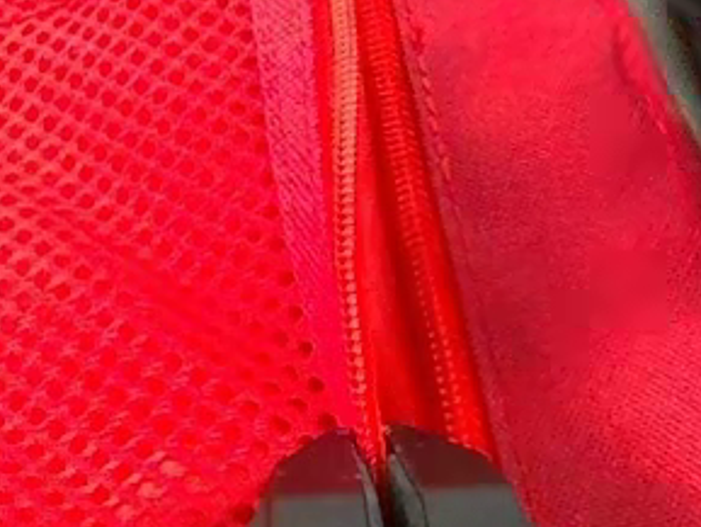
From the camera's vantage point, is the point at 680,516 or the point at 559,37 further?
the point at 559,37

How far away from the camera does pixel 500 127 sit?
0.423 feet

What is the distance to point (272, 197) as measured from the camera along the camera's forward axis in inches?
4.72

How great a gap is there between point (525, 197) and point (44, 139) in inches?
2.52

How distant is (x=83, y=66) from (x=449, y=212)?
2.20 inches

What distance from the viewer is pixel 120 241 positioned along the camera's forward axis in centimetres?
11.9

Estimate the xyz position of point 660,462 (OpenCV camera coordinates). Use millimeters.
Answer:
(34, 22, 104)

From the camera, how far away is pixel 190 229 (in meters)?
0.119

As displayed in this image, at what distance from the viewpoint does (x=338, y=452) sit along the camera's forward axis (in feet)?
0.289

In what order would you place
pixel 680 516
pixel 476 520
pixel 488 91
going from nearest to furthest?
pixel 476 520, pixel 680 516, pixel 488 91

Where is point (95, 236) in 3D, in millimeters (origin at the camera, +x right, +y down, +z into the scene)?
(-32, -3, 120)

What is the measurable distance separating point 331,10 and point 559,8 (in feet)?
0.106

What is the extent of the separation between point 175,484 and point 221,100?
54mm

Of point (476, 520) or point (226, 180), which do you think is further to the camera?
point (226, 180)

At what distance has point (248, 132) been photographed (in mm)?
125

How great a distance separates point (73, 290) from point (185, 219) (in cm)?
1.6

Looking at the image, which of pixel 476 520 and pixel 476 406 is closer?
pixel 476 520

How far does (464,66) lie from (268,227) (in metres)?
0.037

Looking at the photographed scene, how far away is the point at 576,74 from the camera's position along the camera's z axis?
133mm

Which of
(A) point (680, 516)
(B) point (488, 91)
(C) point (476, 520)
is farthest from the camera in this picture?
(B) point (488, 91)

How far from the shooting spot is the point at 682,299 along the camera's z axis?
0.114 meters

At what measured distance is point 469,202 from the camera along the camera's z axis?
12.3 cm

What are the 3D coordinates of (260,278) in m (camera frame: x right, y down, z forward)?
(-0.011, 0.002, 0.115)
